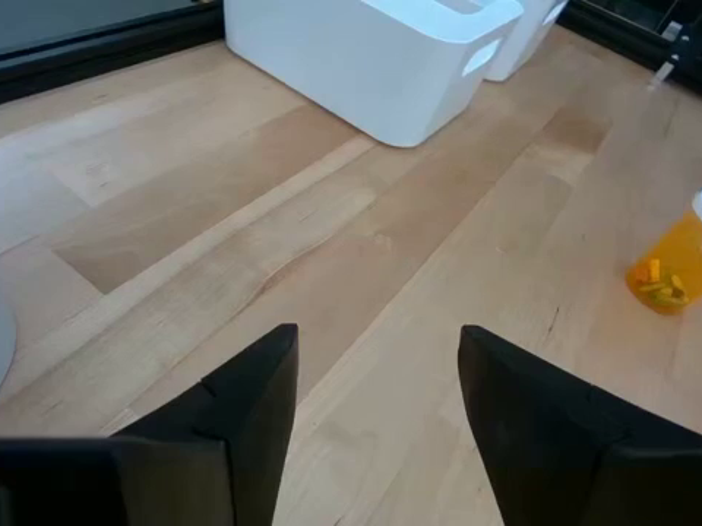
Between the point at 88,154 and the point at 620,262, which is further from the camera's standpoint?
the point at 620,262

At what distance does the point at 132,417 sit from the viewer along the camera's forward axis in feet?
0.55

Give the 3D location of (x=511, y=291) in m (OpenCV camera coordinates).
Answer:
(0.088, 0.016, 0.264)

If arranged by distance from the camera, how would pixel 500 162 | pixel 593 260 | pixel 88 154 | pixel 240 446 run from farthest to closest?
pixel 500 162 → pixel 593 260 → pixel 88 154 → pixel 240 446

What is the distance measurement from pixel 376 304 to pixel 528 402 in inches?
6.22

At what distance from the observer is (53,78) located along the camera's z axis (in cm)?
27.8

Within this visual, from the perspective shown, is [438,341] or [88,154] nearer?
[438,341]

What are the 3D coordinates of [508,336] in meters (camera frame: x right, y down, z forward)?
(0.079, 0.037, 0.241)

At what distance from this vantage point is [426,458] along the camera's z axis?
0.611 ft

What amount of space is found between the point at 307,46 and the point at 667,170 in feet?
1.07

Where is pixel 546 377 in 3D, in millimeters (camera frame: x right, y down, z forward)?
(32, 19, 79)

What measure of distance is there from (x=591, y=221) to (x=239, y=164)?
0.24 m

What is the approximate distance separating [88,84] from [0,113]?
0.180ft

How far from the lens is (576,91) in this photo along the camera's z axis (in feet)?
1.58

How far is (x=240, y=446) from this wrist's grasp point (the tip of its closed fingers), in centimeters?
5.1

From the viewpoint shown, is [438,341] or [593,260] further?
[593,260]

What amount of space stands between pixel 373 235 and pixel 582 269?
13.4 cm

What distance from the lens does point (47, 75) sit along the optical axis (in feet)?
0.90

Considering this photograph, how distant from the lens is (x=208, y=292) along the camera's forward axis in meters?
0.21

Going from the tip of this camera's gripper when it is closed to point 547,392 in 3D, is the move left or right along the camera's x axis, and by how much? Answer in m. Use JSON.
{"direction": "right", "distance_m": 0.023}

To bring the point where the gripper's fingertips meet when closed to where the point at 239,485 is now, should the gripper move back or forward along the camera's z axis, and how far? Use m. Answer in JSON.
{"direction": "back", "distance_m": 0.046}

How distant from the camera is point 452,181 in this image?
0.32 metres

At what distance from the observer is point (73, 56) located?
28.4 cm

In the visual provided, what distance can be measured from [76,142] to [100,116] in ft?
0.09

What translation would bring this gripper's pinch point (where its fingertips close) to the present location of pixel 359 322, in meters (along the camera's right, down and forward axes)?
(-0.003, 0.008, 0.113)

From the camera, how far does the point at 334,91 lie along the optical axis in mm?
323

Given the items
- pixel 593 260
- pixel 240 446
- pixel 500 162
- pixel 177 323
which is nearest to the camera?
pixel 240 446
